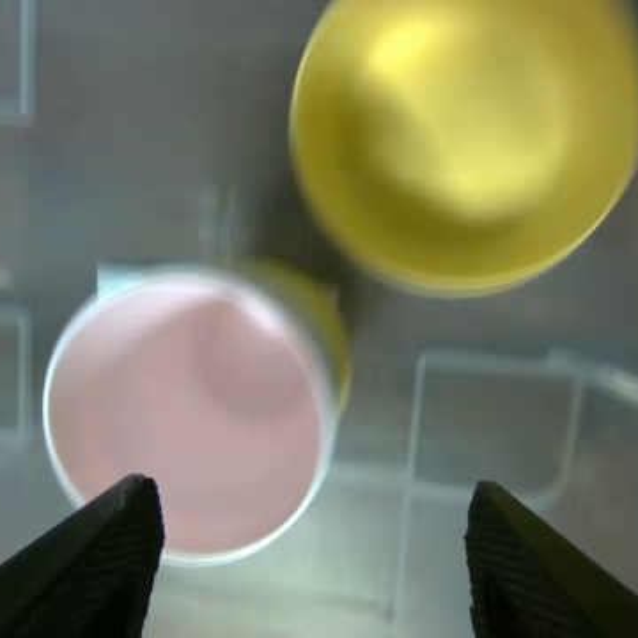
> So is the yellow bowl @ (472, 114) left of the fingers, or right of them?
Right.
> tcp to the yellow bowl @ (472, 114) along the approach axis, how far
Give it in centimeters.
17.7 cm.
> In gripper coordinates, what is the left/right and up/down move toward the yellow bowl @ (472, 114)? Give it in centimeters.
6.7 cm to the right, 4.9 cm up.
